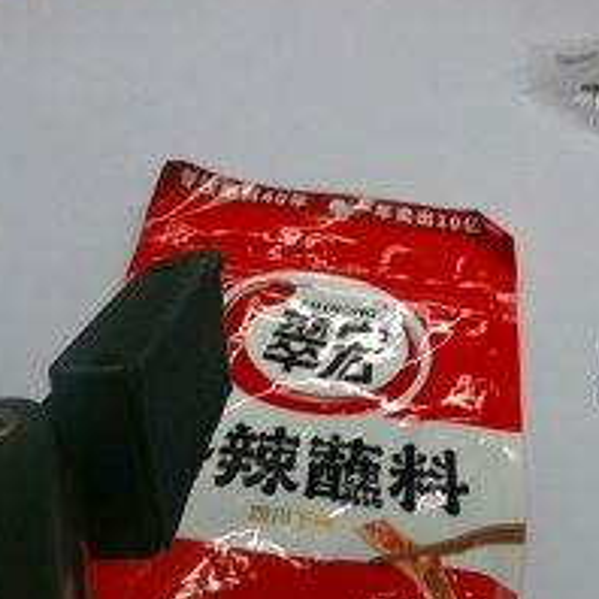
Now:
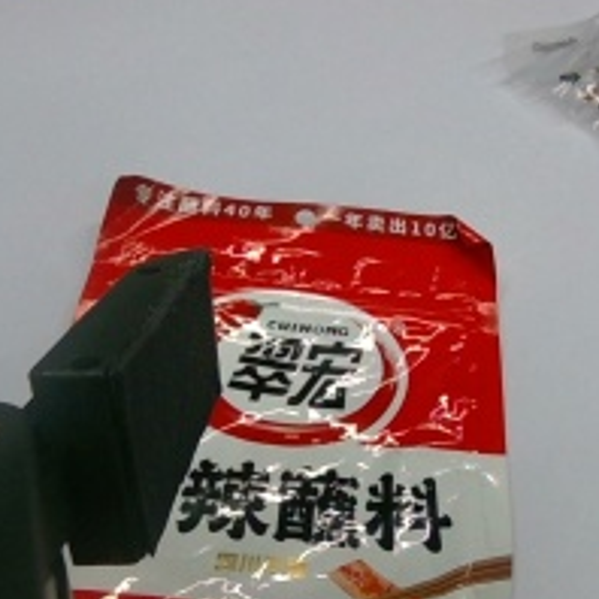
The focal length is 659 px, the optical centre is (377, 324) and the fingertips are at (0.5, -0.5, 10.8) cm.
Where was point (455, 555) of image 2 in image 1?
[472, 519]
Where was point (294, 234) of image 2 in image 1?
[328, 222]
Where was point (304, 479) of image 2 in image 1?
[332, 445]
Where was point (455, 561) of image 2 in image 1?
[472, 524]
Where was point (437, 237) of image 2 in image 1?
[461, 230]
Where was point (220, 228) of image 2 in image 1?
[257, 214]
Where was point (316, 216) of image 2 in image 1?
[348, 206]
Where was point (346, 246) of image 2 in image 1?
[376, 235]
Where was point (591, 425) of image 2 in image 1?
out of view
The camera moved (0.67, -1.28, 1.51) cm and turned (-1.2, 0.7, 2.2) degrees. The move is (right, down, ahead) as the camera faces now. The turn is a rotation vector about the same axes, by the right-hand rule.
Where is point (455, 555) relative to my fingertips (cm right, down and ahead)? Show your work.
Match in image 1: (472, 519)
Lens distortion: small
Without the rotation = (472, 519) rotated by (1.2, -0.7, -2.2) degrees = (470, 500)
Parallax in y = 500 − 555 = -55 px
Pixels from centre = 500 − 324 = 176 px
Depth = (focal length × move down − pixels from centre × move ahead) / parallax = (659 × (-1.28) − 176 × 1.51) / (-55) = (-843.52 − 265.76) / (-55) = -1109.28 / (-55) = 20.2 cm
Right of the camera = (x − centre x) × depth / focal length = (455 − 377) × 20.2 / 659 = 2.4 cm
Down from the camera = (y − centre y) × depth / focal length = (555 − 324) × 20.2 / 659 = 7.1 cm
Offset = (right, down, depth) − fingertips = (2.4, 7.1, 20.2) − (0.5, -0.5, 10.8) = (1.9, 7.6, 9.4) cm
If I closed now, would that point be between the fingertips? no
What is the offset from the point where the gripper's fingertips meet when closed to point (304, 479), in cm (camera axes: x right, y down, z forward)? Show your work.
Match in image 1: (332, 445)
Lens distortion: small
Without the rotation = (332, 445) rotated by (1.2, -0.7, -2.2) degrees = (328, 433)
Parallax in y = 433 − 479 = -46 px
Pixels from centre = 433 − 324 = 109 px
Depth = (focal length × move down − pixels from centre × move ahead) / parallax = (659 × (-1.28) − 109 × 1.51) / (-46) = (-843.52 − 164.59) / (-46) = -1008.11 / (-46) = 21.9 cm
Right of the camera = (x − centre x) × depth / focal length = (304 − 377) × 21.9 / 659 = -2.4 cm
Down from the camera = (y − centre y) × depth / focal length = (479 − 324) × 21.9 / 659 = 5.2 cm
Offset = (right, down, depth) − fingertips = (-2.4, 5.2, 21.9) − (0.5, -0.5, 10.8) = (-2.9, 5.7, 11.1) cm
If I closed now, would that point be between the fingertips? no
